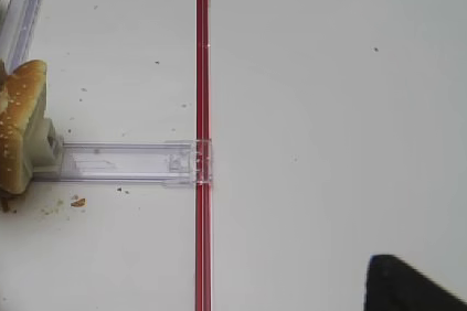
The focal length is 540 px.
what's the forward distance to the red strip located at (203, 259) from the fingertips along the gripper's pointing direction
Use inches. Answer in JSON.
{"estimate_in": 8.3}
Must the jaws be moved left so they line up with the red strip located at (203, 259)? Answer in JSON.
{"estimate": false}
